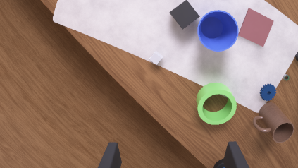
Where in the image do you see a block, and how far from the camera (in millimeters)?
(184, 14), 389 millimeters

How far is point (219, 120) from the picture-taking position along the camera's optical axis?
1.529 feet

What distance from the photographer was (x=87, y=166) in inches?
20.97

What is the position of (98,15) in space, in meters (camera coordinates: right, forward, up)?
(-0.129, 0.463, 0.173)

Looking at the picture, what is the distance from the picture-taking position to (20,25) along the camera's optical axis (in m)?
0.676

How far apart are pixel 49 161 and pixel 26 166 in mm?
73

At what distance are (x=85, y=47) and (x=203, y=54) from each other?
0.309 m

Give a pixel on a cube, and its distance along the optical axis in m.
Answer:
[156, 58], 0.458 m

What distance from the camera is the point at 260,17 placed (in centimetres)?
39.7

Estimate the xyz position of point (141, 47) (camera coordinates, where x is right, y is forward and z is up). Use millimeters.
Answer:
(-20, 477, 92)

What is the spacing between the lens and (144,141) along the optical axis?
0.852 metres

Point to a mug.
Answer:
(272,121)

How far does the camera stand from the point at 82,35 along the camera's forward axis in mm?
488

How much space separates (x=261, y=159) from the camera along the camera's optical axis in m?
0.550

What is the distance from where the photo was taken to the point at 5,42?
55.9cm

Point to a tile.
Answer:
[256,27]

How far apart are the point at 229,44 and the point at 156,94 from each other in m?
0.235

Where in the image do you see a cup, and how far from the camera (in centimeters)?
[218, 30], 43.0 centimeters
